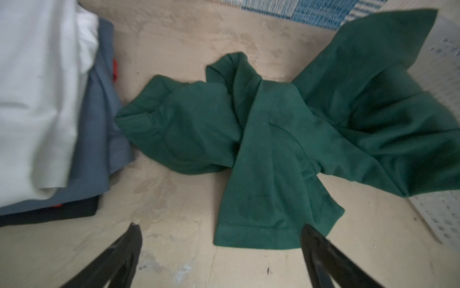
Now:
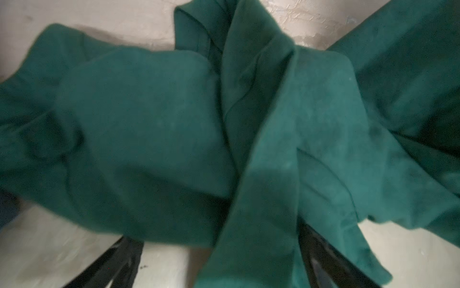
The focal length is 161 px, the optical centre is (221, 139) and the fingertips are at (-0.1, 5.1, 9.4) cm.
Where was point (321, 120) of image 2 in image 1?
[283, 112]
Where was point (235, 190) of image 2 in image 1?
[242, 137]
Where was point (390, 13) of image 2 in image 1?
[315, 64]
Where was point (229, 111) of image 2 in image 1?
[237, 107]
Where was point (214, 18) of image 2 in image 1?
[227, 70]
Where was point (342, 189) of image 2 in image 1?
[295, 142]
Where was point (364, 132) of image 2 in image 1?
[312, 122]
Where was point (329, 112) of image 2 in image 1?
[286, 109]
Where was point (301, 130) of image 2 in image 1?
[272, 116]
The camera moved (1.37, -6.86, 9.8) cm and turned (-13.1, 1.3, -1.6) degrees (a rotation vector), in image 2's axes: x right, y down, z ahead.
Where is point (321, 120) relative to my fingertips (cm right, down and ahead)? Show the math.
In image 1: (283, 112)
Lens distortion: small
Without the rotation = (283, 112) rotated by (13.1, -1.3, 1.6) degrees = (284, 74)
Disparity in y = 74 - 120 = -46 px
Pixels from centre = 74 - 139 = -65 px
Depth = (focal length · move down - pixels from centre · move ahead) / disparity = (161 · (-6.86) - (-65) · 9.8) / (-46) = (-1104.46 - (-637)) / (-46) = -467.46 / (-46) = 10.2 cm
Right of the camera = (x - centre x) · depth / focal length = (321 - 221) · 10.2 / 161 = 6.3 cm
Down from the camera = (y - centre y) · depth / focal length = (120 - 139) · 10.2 / 161 = -1.2 cm
Offset = (right, down, depth) - fingertips = (6.3, -1.2, 10.2) - (-0.1, 5.1, 9.4) = (6.4, -6.3, 0.8) cm
Would the fingertips close on that exact spot? no
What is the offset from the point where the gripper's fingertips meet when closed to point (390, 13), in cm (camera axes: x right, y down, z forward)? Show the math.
In image 1: (315, 64)
Lens distortion: small
Without the rotation = (315, 64) rotated by (13.1, -1.3, 1.6) degrees = (326, 18)
Disparity in x = 326 - 390 = -64 px
Pixels from centre = 326 - 221 = 105 px
Depth = (focal length · move right - pixels from centre · move ahead) / disparity = (161 · 1.37 - 105 · 9.8) / (-64) = (220.57 - 1029) / (-64) = -808.43 / (-64) = 12.6 cm
Right of the camera ≈ 13.3 cm
Down from the camera ≈ -9.2 cm
Offset = (right, down, depth) - fingertips = (13.3, -9.2, 12.6) - (-0.1, 5.1, 9.4) = (13.4, -14.3, 3.2) cm
Would the fingertips close on that exact spot? no
